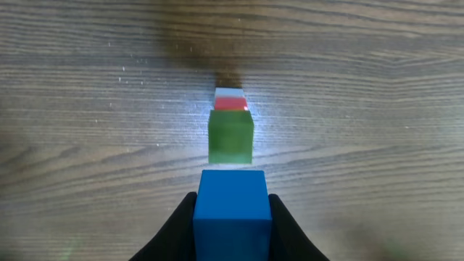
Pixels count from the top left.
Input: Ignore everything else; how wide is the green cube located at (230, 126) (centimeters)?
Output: 2.5 centimeters
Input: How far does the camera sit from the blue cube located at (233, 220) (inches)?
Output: 3.0 inches
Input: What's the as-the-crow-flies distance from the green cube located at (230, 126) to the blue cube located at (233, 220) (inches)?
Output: 2.7 inches
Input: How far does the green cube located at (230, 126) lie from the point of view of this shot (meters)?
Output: 0.137 meters
